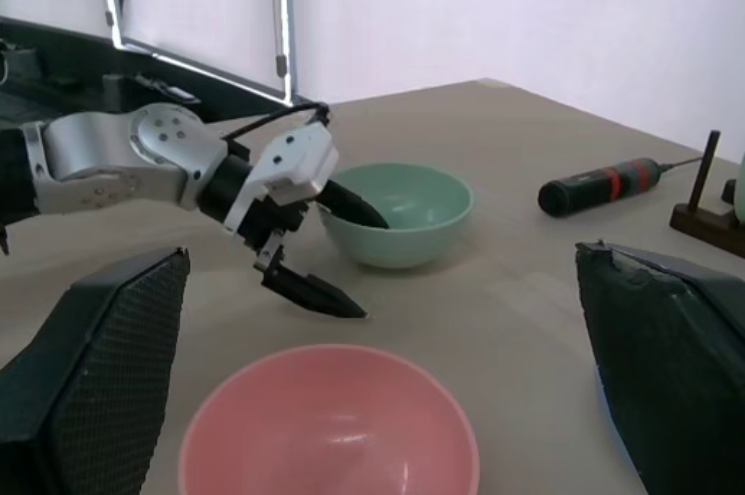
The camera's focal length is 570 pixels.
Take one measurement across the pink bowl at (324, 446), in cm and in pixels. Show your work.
True size ≈ 13.5 cm
Edges: (183, 446), (476, 446)
Size in the image = 476 − 183 = 293 px
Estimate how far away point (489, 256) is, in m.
0.47
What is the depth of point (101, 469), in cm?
6.6
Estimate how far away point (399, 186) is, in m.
0.53
